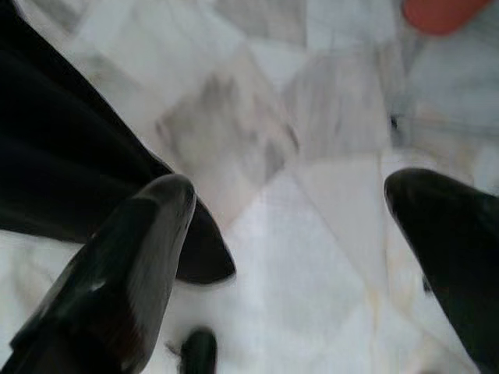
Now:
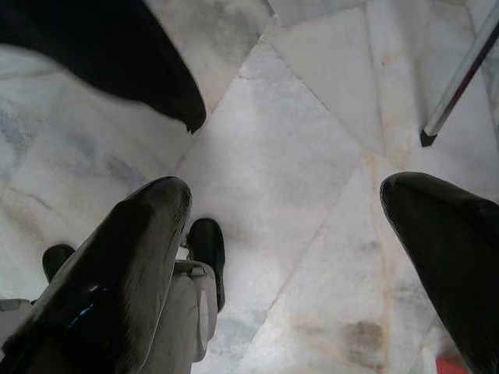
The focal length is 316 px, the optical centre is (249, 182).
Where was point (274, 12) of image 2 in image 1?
[300, 144]
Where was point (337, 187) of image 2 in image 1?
[338, 318]
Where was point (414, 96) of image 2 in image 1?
hidden
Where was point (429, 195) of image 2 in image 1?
on the gripper
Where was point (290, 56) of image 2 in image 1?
[309, 185]
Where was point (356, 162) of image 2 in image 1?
[359, 296]
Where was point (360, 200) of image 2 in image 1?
[359, 337]
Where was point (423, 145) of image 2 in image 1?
[426, 293]
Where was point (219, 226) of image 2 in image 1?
[215, 338]
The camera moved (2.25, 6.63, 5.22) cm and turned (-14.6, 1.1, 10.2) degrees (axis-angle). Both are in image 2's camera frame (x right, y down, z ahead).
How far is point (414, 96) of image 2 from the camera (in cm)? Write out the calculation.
Match in image 1: hidden, so can't triangulate
Depth by eye: about 69.3 cm
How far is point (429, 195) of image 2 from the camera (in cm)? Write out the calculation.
Match in image 1: it moves with the camera, so can't triangulate
Depth by eye: about 8.0 cm
